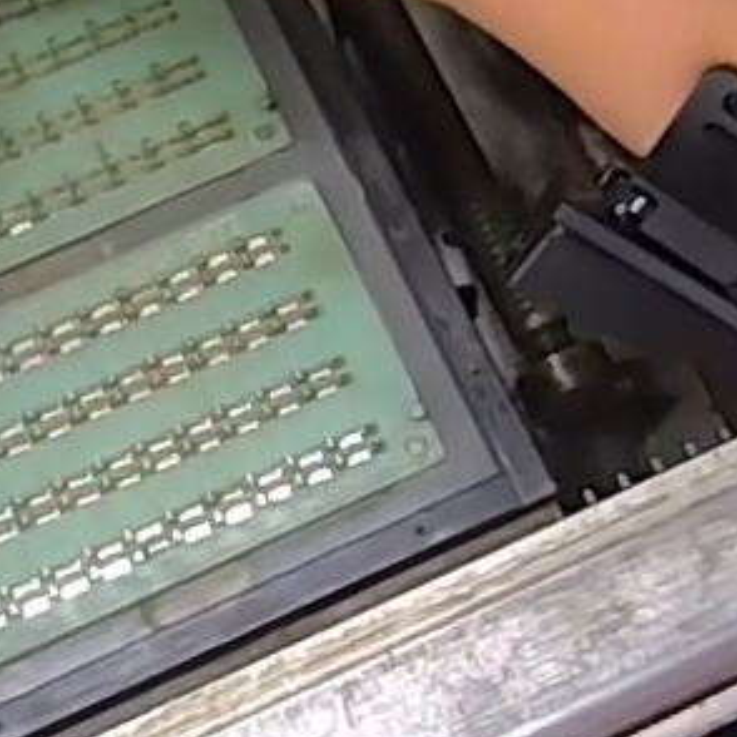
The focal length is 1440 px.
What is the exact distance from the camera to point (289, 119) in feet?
1.268

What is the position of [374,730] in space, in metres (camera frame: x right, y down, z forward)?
(0.001, 0.083, 0.331)

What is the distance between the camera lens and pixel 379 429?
361mm

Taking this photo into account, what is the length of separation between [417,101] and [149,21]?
102 mm

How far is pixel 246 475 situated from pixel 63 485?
1.81 inches

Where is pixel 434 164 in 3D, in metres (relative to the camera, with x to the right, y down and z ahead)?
(0.021, -0.065, 0.460)

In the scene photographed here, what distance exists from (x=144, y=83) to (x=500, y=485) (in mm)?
145

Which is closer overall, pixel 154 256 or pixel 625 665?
pixel 625 665

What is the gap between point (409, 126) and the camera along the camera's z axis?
46.2 cm

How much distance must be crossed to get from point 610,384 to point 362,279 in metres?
0.096

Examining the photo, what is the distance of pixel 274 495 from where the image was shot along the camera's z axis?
35.6cm

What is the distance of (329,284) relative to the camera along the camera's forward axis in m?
0.371

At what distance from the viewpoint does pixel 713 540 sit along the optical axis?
34.1 cm

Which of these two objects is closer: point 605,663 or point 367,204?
point 605,663

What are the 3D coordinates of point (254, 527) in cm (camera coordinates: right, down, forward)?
(-2.8, 3.9, 35.4)

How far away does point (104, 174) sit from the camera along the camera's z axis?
38.0cm

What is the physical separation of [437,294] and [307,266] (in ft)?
0.117

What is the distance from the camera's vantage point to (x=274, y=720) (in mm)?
332

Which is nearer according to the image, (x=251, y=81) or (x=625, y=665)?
(x=625, y=665)

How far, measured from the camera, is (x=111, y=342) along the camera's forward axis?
1.211ft

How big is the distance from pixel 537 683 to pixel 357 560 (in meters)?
0.050
